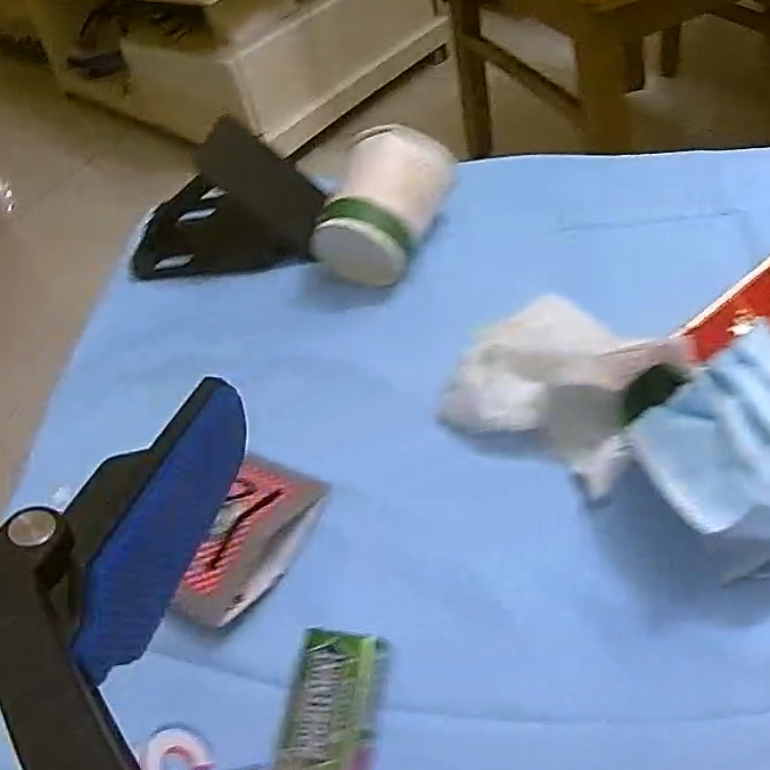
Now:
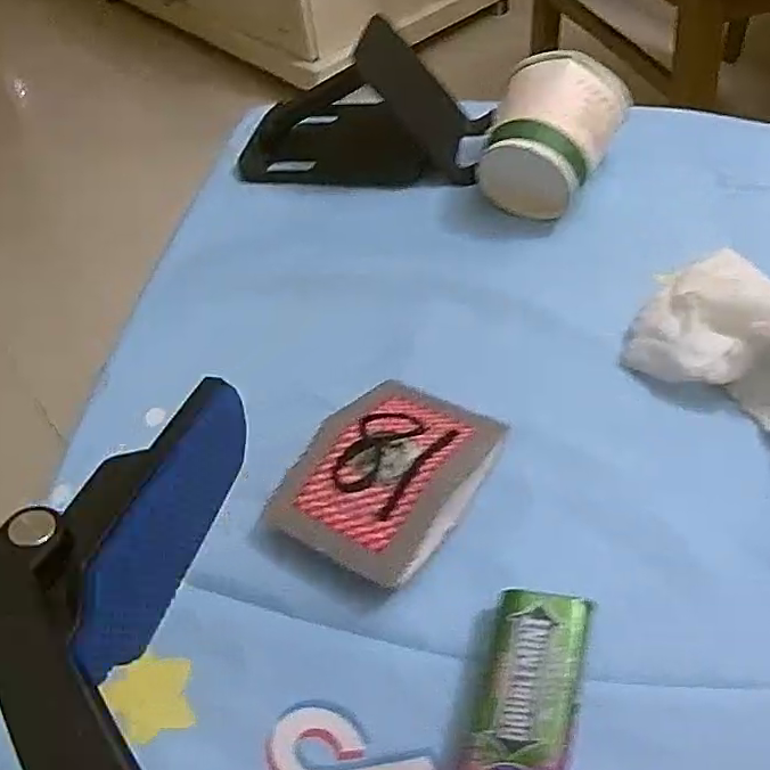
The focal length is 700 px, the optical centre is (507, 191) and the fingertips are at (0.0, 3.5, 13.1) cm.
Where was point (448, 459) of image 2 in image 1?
[267, 515]
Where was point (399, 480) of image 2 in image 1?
[224, 535]
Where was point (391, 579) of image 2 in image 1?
[217, 619]
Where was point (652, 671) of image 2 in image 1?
[452, 703]
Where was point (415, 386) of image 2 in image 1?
[256, 452]
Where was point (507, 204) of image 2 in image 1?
[351, 275]
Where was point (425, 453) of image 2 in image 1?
[247, 512]
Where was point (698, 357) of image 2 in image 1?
[499, 407]
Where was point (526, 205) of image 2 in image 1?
[368, 274]
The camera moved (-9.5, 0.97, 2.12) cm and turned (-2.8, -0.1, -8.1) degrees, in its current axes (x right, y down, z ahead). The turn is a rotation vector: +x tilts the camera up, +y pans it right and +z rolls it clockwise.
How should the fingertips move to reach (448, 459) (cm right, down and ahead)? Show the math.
Same point in image 1: (267, 515)
Lens distortion: too large to triangulate
Estimated depth ≈ 23.7 cm
Right of the camera ≈ -2.1 cm
Down from the camera ≈ 9.6 cm
From the fingertips = (right, down, depth) - fingertips = (-2.1, 9.6, 23.7) - (0.0, 3.5, 13.1) = (-2.1, 6.1, 10.6) cm
Would the fingertips close on that exact spot? no
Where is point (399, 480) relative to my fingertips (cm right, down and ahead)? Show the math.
Same point in image 1: (224, 535)
Lens distortion: too large to triangulate
Estimated depth ≈ 22.8 cm
Right of the camera ≈ -3.8 cm
Down from the camera ≈ 10.1 cm
From the fingertips = (right, down, depth) - fingertips = (-3.8, 10.1, 22.8) - (0.0, 3.5, 13.1) = (-3.8, 6.6, 9.7) cm
Would the fingertips close on that exact spot? no
